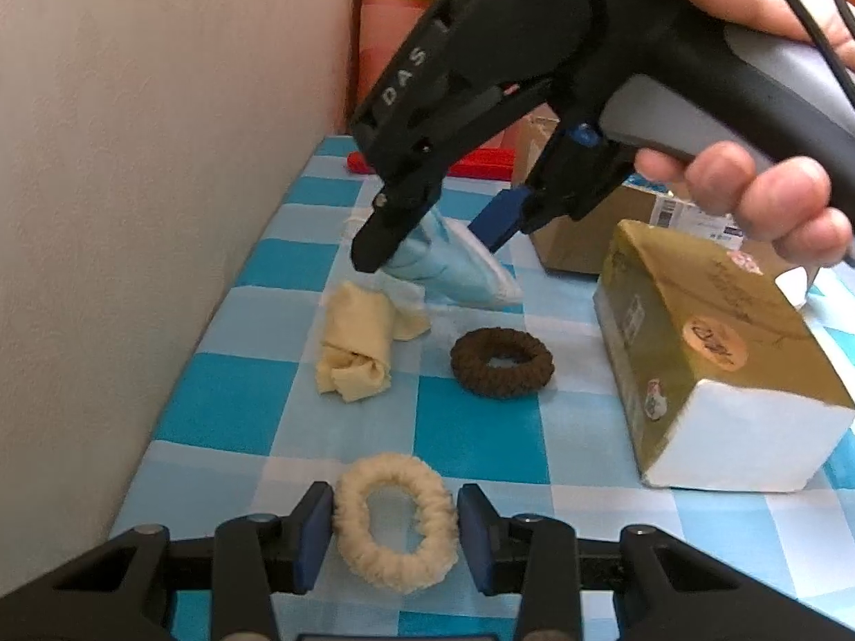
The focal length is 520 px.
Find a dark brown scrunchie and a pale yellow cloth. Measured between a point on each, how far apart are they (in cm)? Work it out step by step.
Dark brown scrunchie: at (473, 352), depth: about 22.9 cm
Pale yellow cloth: at (362, 321), depth: about 21.5 cm
Difference across the image: about 5.0 cm
Depth difference = 22.9 - 21.5 = 1.4 cm
Straight-line distance = sqrt(difference across the image^2 + depth difference^2) = sqrt(5.0^2 + 1.4^2) = 5.2 cm
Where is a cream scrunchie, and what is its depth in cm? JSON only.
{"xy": [385, 568], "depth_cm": 13.7}
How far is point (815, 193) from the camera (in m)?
0.085
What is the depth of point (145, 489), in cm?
17.8
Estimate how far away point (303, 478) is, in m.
0.189
